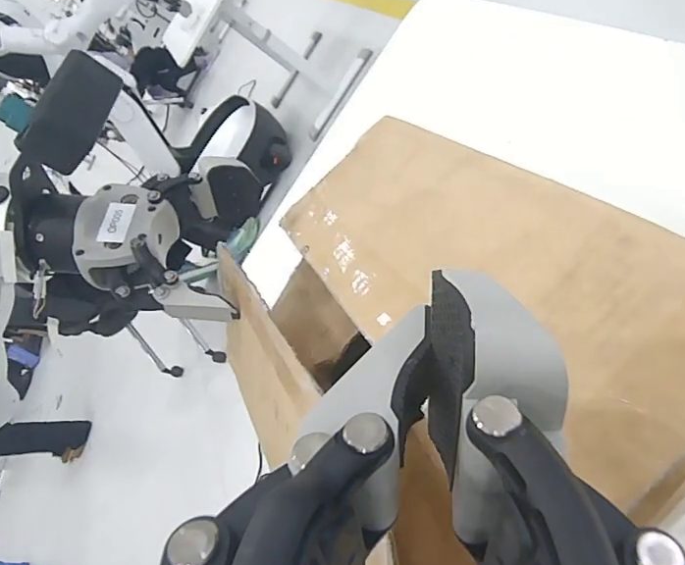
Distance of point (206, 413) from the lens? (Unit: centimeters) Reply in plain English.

The camera is separated from point (206, 413) by 221.7 centimeters.

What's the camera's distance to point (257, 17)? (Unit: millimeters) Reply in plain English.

Looking through the camera, point (257, 17) is about 3781 millimeters away.

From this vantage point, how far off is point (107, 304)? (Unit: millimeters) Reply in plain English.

From the viewpoint of this photo, point (107, 304) is 372 millimeters away.

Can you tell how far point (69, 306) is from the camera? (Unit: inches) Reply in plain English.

Point (69, 306) appears at a camera distance of 14.7 inches.

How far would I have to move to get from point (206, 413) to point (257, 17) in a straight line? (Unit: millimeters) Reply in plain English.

distance from point (206, 413) to point (257, 17) is roughly 3020 millimeters

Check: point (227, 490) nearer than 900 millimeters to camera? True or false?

false

